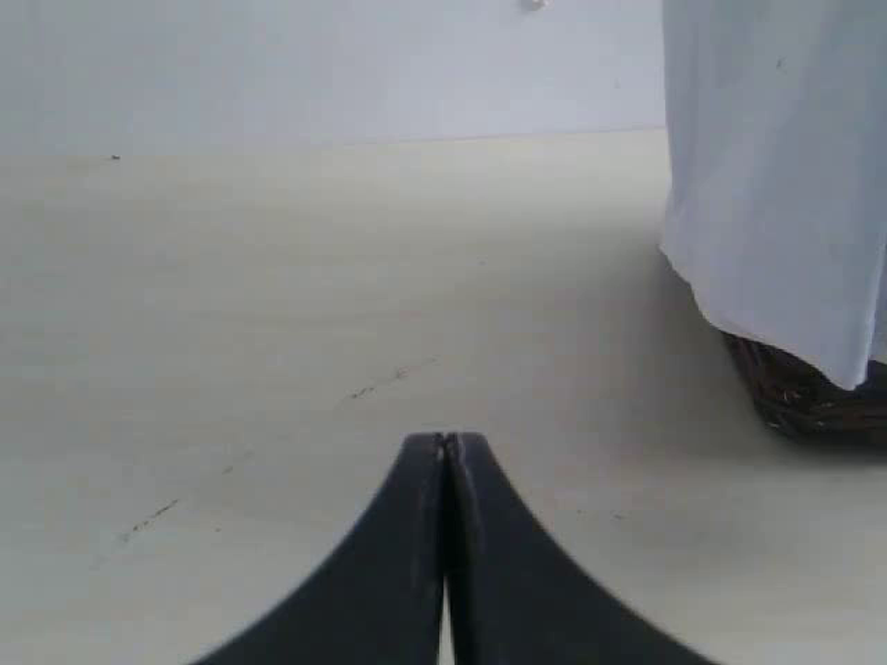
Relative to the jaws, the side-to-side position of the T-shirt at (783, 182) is 130 mm to the right.
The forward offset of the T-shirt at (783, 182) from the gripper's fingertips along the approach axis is 164 mm.
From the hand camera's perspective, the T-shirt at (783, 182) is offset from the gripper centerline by 22 mm up.
